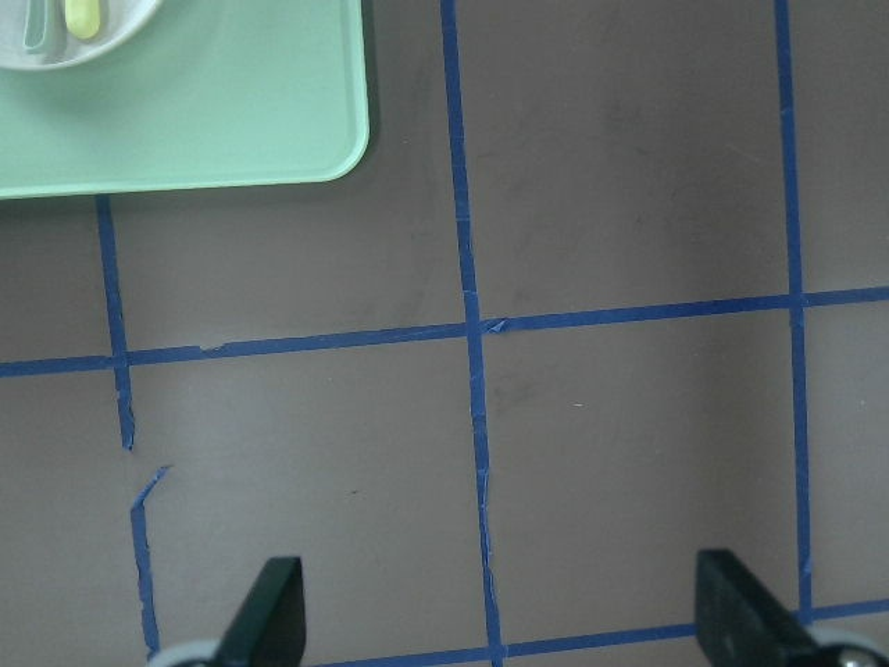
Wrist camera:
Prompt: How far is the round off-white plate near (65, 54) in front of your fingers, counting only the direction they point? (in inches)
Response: approx. 11 inches

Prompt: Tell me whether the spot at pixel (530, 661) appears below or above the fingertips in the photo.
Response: below

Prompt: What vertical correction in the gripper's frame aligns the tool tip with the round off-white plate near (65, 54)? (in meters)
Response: 0.21 meters up

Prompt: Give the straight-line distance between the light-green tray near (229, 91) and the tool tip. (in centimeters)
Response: approx. 38 centimeters

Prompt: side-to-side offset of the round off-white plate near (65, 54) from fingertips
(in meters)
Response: 0.27 meters to the left

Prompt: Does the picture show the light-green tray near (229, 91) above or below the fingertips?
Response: above

